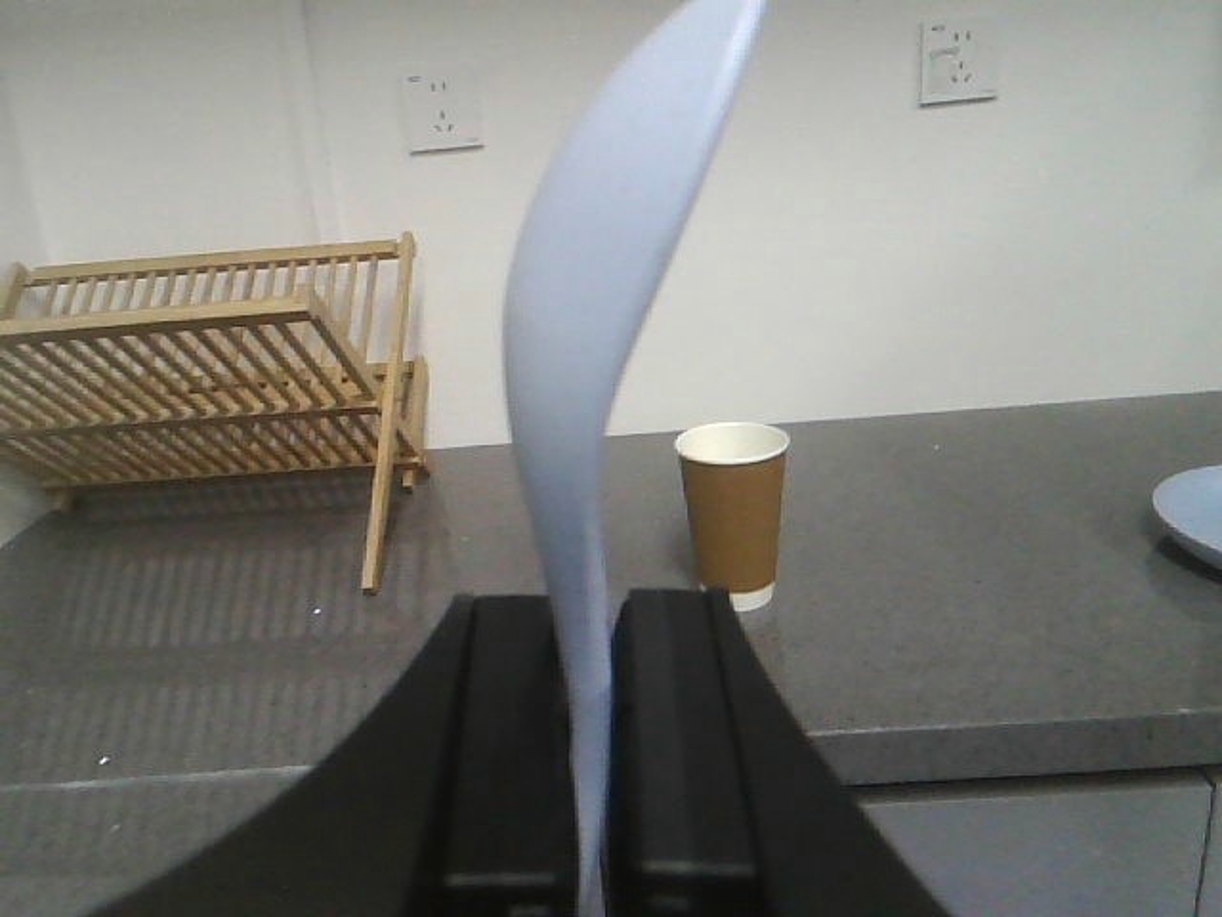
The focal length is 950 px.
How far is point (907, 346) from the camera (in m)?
1.126
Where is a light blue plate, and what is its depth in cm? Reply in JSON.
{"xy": [1190, 495], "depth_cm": 79.5}
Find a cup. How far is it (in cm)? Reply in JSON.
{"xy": [745, 524], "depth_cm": 70.6}
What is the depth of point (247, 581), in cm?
85.7
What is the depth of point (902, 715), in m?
0.605
